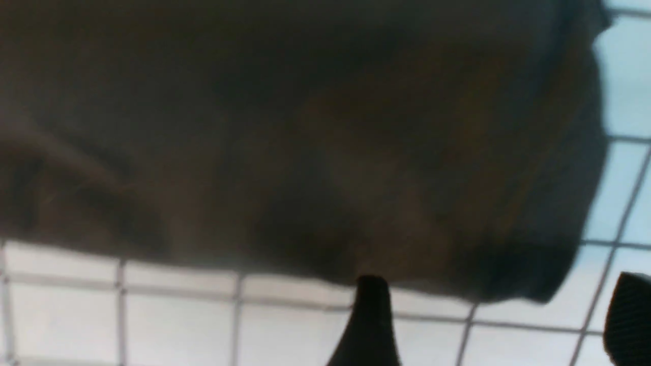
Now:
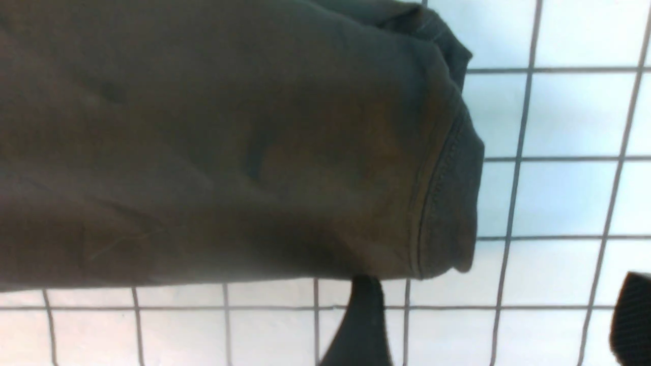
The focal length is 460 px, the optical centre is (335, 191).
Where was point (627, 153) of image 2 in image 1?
out of view
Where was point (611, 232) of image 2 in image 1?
out of view
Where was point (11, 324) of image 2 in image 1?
out of view
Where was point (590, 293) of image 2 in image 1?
out of view
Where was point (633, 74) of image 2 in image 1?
out of view
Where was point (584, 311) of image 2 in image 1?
out of view
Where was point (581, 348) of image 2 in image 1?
out of view
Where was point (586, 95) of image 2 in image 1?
out of view
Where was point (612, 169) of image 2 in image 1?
out of view
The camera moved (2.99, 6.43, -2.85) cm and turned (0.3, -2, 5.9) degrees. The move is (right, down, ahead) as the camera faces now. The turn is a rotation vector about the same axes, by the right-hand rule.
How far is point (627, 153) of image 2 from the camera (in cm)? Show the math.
In image 1: out of view, so can't triangulate
Depth by eye ≈ 21.2 cm
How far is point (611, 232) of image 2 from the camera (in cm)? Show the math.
In image 1: out of view, so can't triangulate
Depth by eye ≈ 22.6 cm
